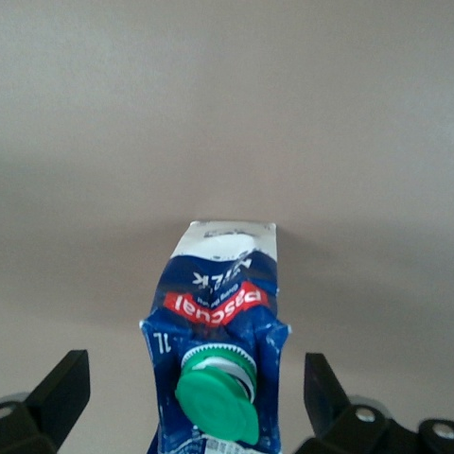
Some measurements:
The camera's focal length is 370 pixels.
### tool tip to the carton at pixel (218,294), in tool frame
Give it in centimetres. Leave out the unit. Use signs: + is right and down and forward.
0.8, -2.5, 1.9

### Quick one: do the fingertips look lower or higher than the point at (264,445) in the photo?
higher

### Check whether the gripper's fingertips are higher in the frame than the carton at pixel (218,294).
no

